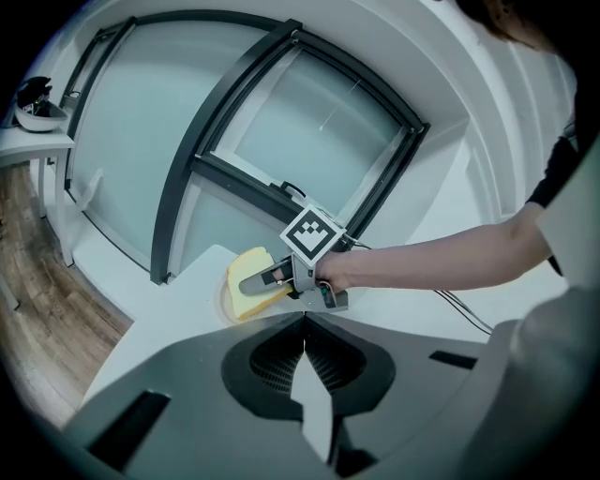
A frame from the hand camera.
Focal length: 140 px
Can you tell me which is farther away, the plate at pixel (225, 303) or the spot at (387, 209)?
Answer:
The spot at (387, 209) is further away.
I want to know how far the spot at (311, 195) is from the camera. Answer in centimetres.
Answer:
Close to 67.3 centimetres.
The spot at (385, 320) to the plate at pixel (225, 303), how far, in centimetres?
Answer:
Best guess: 55.9 centimetres.
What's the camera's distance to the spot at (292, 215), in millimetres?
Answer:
Its depth is about 638 millimetres.
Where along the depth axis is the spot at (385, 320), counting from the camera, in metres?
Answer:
Roughly 0.465 metres from the viewpoint.
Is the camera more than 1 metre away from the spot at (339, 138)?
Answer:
no
